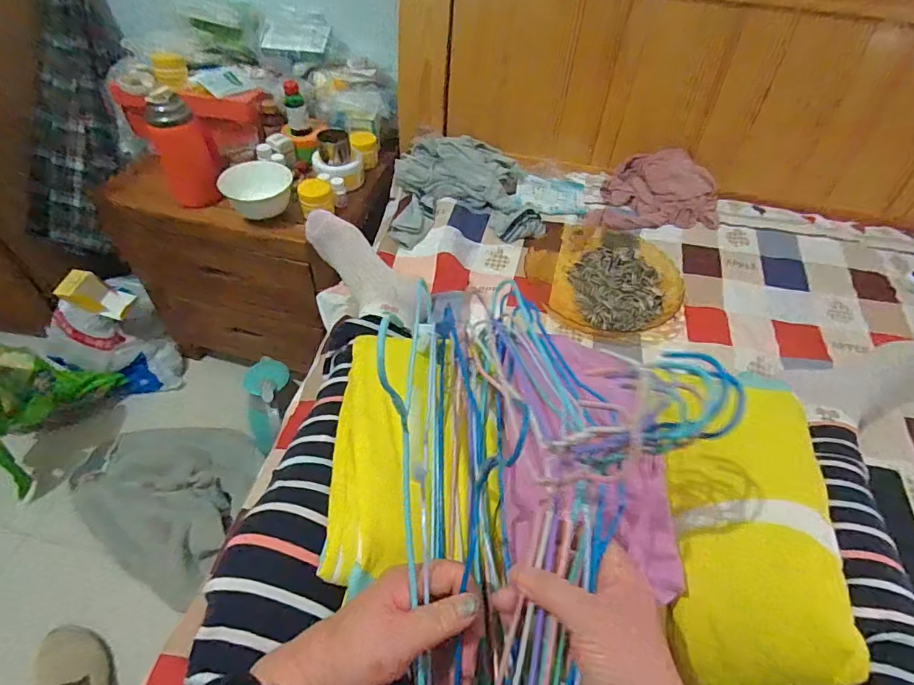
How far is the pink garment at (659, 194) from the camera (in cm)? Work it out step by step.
Edge pixels: (586, 215), (717, 212)
Actual size ≈ 25.4 cm
Size in pixels = √((717 − 586)² + (215 − 212)²) = 131 px
Focal length ≈ 490 px
Distance from the camera = focal length × actual size / size in pixels = 490 × 25.4 / 131 = 95.0 cm
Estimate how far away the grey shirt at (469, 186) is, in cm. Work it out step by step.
Edge pixels: (388, 228), (545, 228)
Actual size ≈ 29.4 cm
Size in pixels = 545 − 388 = 157 px
Distance from the camera = focal length × actual size / size in pixels = 490 × 29.4 / 157 = 91.8 cm
